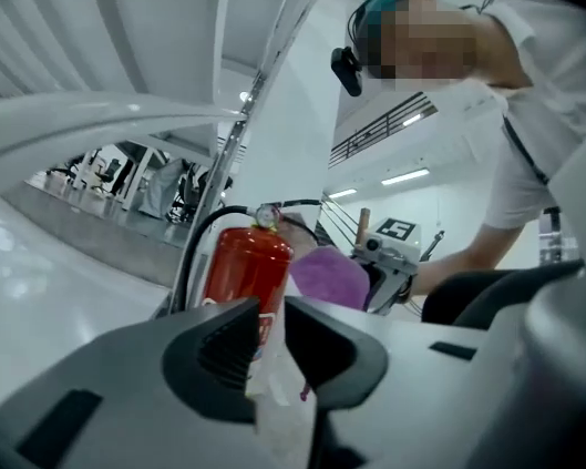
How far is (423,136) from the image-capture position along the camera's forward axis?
8.180ft

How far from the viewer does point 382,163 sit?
3.48 m

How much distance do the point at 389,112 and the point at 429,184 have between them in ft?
6.20

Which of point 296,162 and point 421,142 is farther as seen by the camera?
point 421,142

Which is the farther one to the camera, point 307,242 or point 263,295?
point 307,242

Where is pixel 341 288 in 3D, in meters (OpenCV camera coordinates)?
(0.049, 0.055, 0.166)

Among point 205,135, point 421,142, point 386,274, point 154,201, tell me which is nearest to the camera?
point 386,274

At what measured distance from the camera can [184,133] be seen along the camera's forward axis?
338mm

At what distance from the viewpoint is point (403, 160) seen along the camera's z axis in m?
3.27

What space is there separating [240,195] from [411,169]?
436.5 cm

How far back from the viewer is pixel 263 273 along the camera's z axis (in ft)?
0.72

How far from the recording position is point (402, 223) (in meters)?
0.25

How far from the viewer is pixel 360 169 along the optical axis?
3.87 metres

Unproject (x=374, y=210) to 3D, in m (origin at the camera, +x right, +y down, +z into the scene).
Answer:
(2.262, -0.633, 4.375)

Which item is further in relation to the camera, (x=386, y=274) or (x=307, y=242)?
(x=307, y=242)

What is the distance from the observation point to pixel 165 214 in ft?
5.43

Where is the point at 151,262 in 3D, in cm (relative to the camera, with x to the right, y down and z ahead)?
(-39.9, 9.0, 38.1)

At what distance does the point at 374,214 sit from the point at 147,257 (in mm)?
4812

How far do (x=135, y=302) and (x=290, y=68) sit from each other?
0.74 metres

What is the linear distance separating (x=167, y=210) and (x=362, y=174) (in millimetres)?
4373

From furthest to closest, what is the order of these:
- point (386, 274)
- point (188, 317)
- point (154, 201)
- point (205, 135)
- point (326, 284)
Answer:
point (154, 201)
point (205, 135)
point (386, 274)
point (326, 284)
point (188, 317)

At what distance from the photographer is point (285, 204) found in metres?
0.28

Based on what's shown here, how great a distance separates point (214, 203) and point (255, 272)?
296mm
